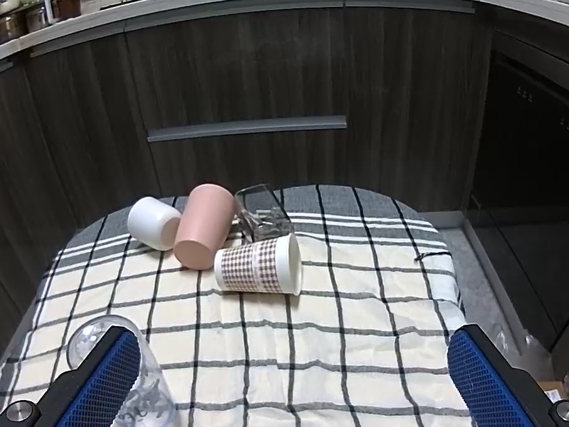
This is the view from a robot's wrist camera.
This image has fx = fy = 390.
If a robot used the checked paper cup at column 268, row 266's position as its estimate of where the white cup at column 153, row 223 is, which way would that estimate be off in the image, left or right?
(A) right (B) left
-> A
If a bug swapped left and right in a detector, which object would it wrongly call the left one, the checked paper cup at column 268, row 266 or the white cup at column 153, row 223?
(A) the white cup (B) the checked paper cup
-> B
